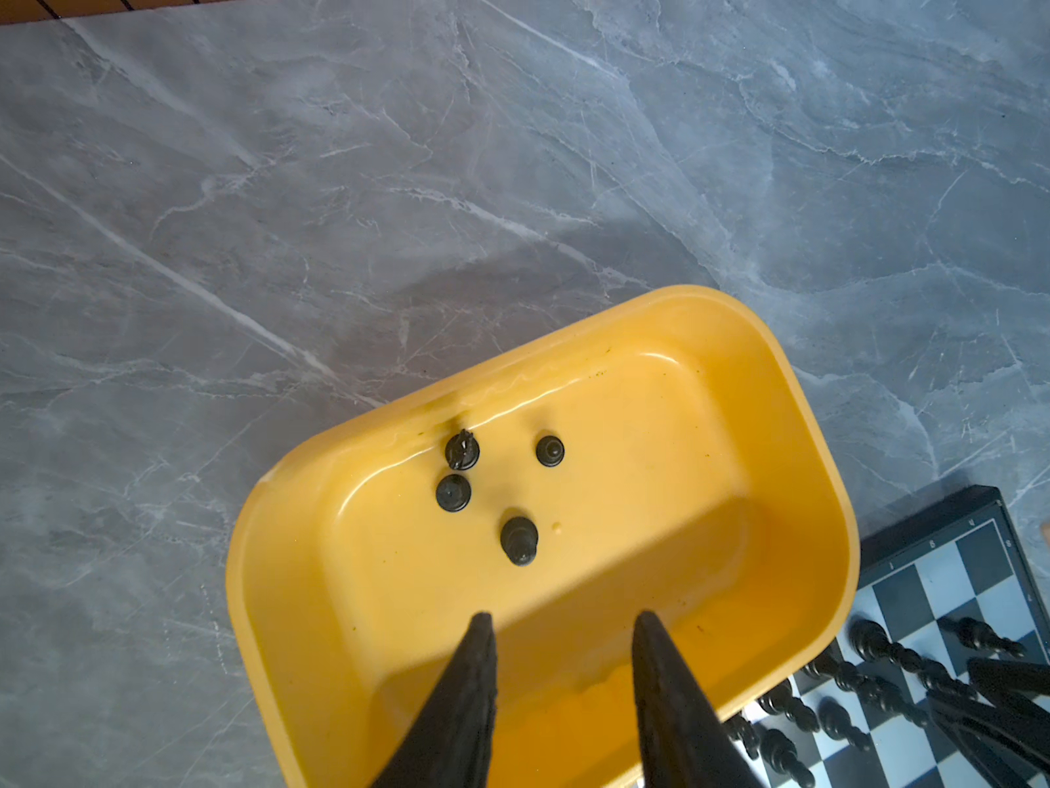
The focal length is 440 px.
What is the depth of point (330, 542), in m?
0.217
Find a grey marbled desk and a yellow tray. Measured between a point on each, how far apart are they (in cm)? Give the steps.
Grey marbled desk: at (430, 171), depth ≈ 25.9 cm
Yellow tray: at (702, 422), depth ≈ 26.2 cm
Gap across the image ≈ 21.1 cm
Depth gap = 26.2 - 25.9 = 0.3 cm
Straight-line distance = sqrt(gap across the image^2 + depth gap^2) = sqrt(21.1^2 + 0.3^2) = 21.1 cm
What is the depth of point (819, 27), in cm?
32.3
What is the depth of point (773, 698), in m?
0.224
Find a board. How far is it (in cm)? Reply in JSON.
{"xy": [940, 580], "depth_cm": 25.9}
